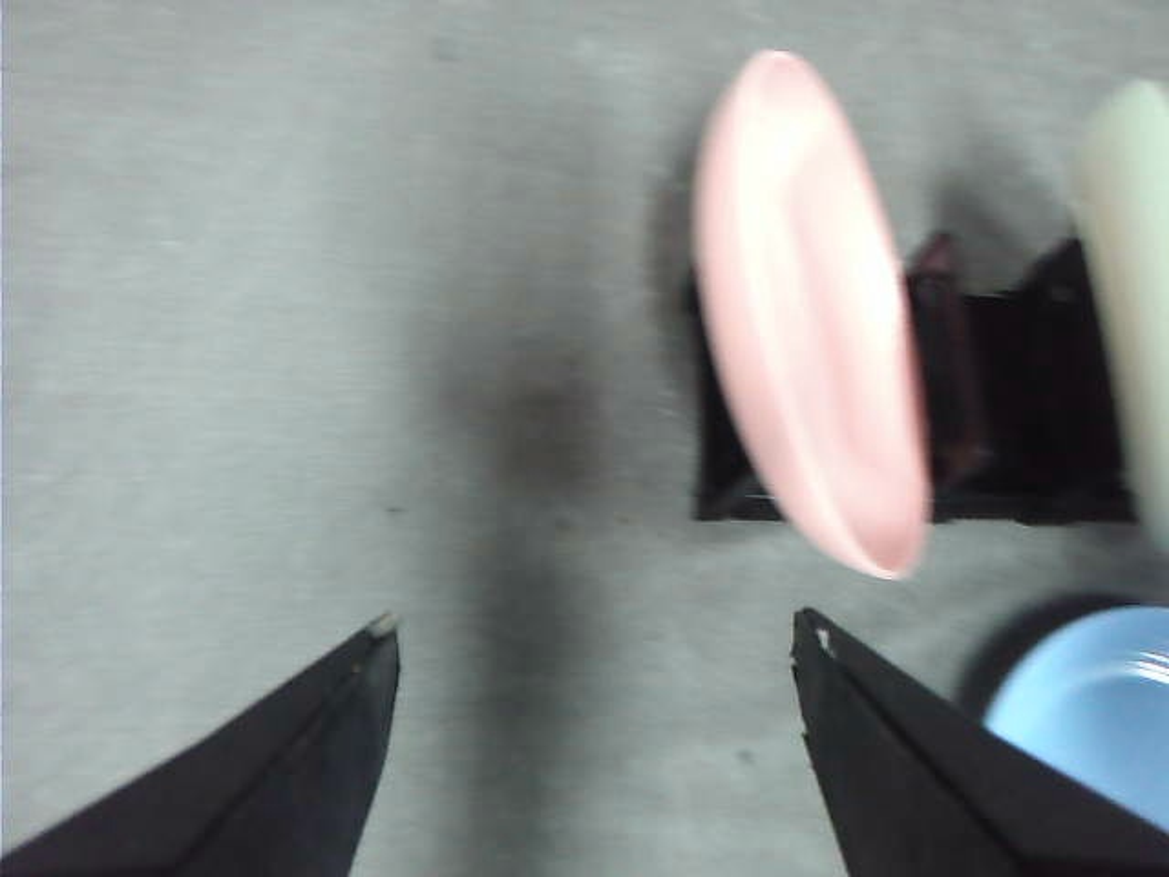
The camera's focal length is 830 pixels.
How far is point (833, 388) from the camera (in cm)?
37.7
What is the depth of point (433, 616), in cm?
34.9
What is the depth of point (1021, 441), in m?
0.393
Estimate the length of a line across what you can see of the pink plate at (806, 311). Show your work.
Actual span ≈ 17.8 cm
Edge pixels: (754, 56), (857, 569)
Apparent span = sqrt((857 - 754)^2 + (569 - 56)^2) = 523 px
